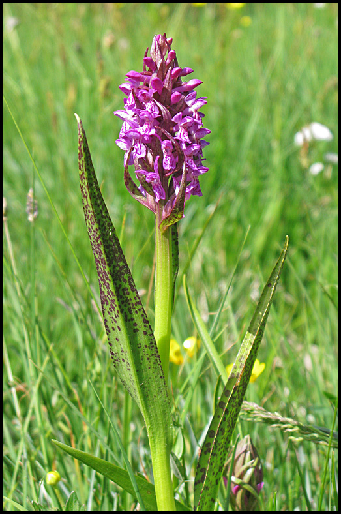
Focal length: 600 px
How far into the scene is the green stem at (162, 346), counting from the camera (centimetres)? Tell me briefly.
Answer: The depth of the green stem at (162, 346) is 22.8 centimetres.
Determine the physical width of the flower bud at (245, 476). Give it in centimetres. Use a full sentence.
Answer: The true width of the flower bud at (245, 476) is 1.6 centimetres.
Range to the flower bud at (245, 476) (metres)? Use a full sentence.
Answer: The flower bud at (245, 476) is at a depth of 0.255 metres.
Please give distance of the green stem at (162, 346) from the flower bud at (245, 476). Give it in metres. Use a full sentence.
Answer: The vector from the green stem at (162, 346) to the flower bud at (245, 476) has a length of 0.074 metres.
